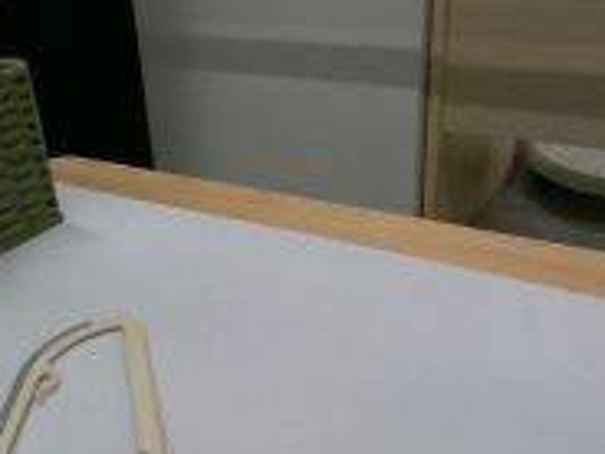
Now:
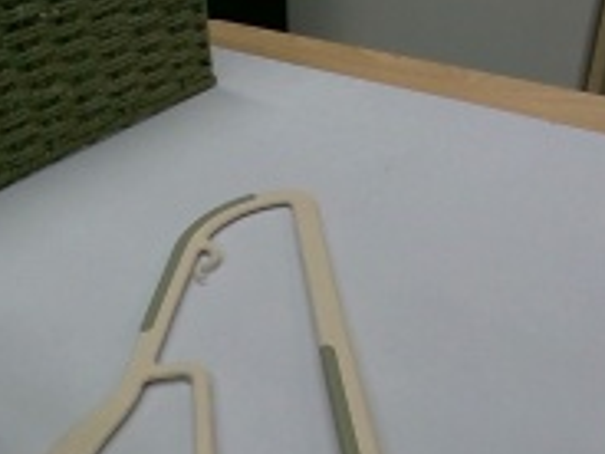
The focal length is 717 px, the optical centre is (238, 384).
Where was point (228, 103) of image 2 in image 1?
[73, 237]
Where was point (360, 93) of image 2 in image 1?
[188, 224]
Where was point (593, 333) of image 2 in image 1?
[362, 424]
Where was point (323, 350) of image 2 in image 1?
out of view
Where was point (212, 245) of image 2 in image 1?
[52, 369]
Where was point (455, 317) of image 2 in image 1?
[254, 419]
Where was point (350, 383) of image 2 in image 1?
out of view
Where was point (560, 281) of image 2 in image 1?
[340, 381]
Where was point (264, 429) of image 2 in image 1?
out of view
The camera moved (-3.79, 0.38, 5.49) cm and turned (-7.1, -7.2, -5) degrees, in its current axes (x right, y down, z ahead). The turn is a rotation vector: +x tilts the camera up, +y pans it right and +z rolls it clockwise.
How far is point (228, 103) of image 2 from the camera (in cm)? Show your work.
Same point in image 1: (73, 237)
Lens distortion: small
Corrected for the turn = (73, 237) rotated by (7.1, 7.2, 5) degrees = (179, 135)
Disparity in x = 179 - 228 = -49 px
Pixels from centre = 179 - 238 = -59 px
Depth = (focal length * move right - pixels from centre * move ahead) / disparity = (717 * (-3.79) - (-59) * 5.49) / (-49) = (-2717.43 - (-323.91)) / (-49) = -2393.52 / (-49) = 48.8 cm
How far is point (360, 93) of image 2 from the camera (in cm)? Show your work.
Same point in image 1: (188, 224)
Lens distortion: small
Corrected for the turn = (188, 224) rotated by (7.1, 7.2, 5) degrees = (297, 128)
Disparity in x = 297 - 360 = -63 px
Pixels from centre = 297 - 238 = 59 px
Depth = (focal length * move right - pixels from centre * move ahead) / disparity = (717 * (-3.79) - 59 * 5.49) / (-63) = (-2717.43 - 323.91) / (-63) = -3041.34 / (-63) = 48.3 cm
